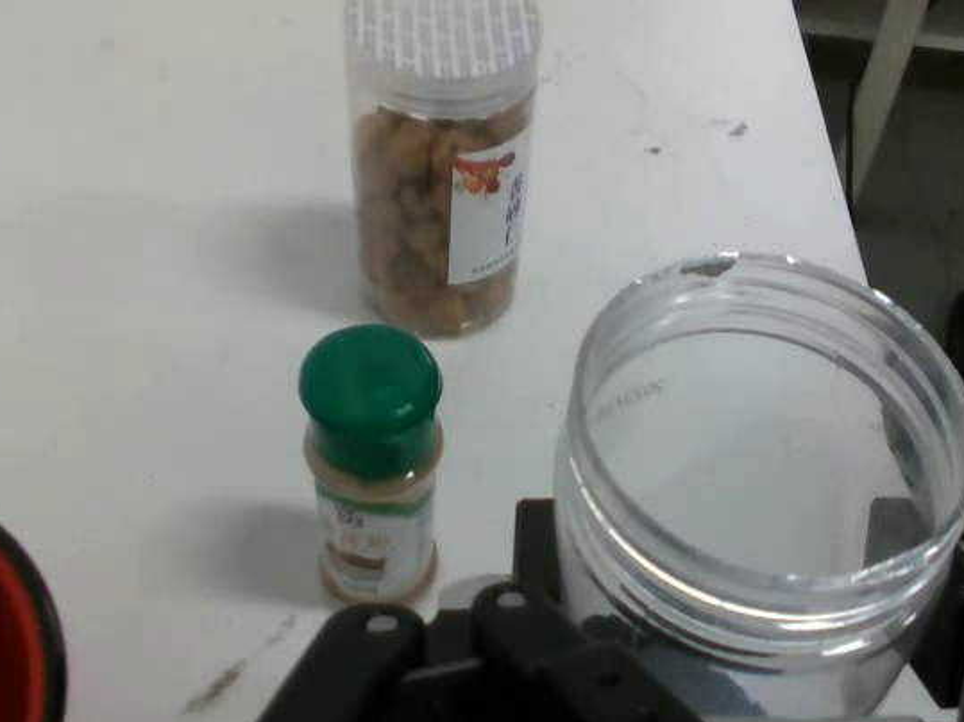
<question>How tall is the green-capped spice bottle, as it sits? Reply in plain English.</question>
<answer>The green-capped spice bottle rises 10.3 cm from the table.</answer>
